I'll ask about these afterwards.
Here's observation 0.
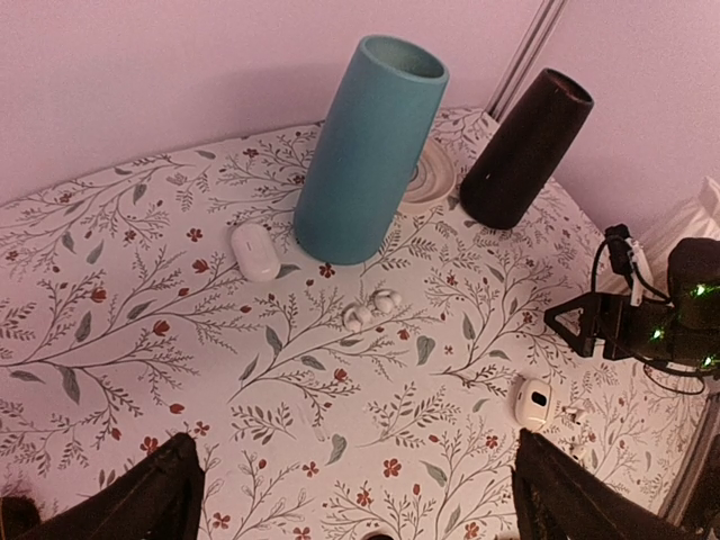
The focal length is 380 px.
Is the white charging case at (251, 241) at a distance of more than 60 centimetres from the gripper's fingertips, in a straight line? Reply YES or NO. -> NO
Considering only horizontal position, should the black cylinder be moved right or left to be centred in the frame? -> left
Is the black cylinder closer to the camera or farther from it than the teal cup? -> farther
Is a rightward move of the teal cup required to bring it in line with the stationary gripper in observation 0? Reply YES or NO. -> NO
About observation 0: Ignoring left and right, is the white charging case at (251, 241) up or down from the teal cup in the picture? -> down
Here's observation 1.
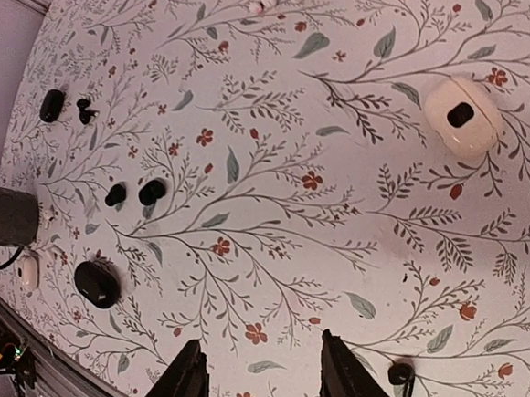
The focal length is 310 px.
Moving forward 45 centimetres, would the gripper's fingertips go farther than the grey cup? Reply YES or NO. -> YES
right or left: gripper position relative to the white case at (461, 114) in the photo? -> left
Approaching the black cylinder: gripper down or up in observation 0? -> up
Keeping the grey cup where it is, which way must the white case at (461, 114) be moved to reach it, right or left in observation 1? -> left
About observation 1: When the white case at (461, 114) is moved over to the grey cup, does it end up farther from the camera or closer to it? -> farther
